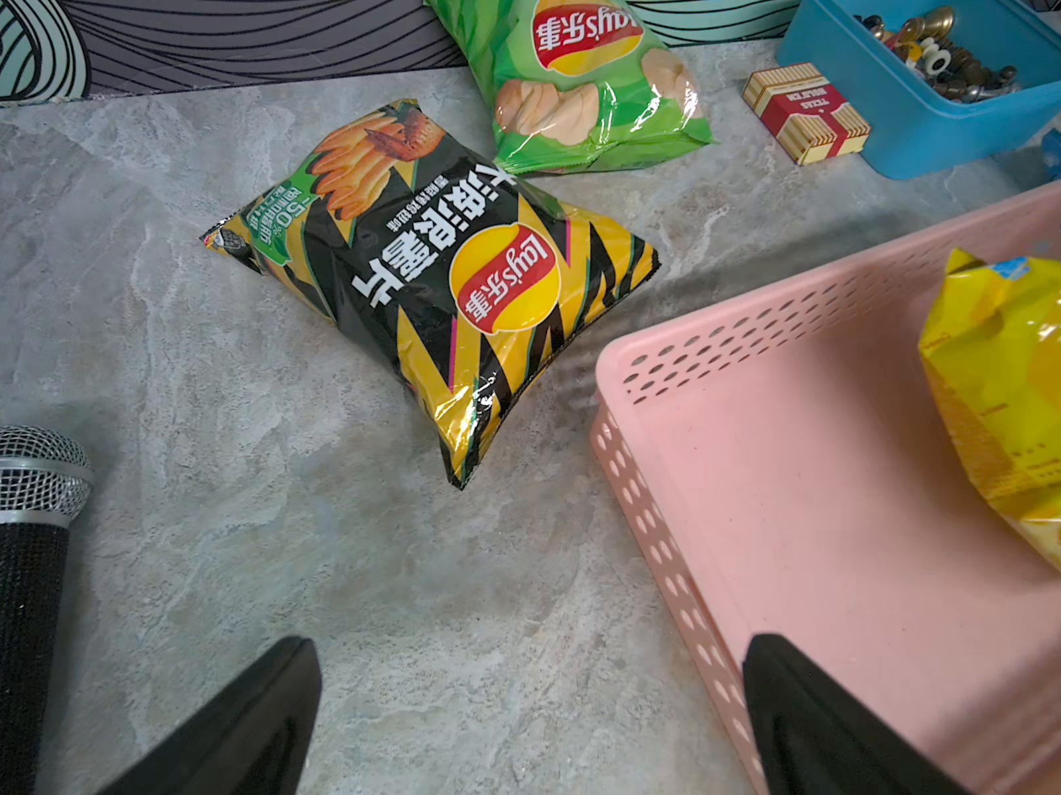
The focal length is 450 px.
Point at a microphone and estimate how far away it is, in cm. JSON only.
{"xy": [10, 481], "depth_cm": 18.3}
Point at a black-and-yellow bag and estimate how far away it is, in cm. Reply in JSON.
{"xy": [456, 271], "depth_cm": 22.6}
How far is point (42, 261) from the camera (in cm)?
28.3
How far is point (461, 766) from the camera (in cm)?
19.8
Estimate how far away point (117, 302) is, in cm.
27.5
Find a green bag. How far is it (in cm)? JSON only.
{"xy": [589, 89], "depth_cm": 29.4}
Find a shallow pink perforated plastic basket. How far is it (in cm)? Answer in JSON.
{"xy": [814, 525], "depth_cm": 25.2}
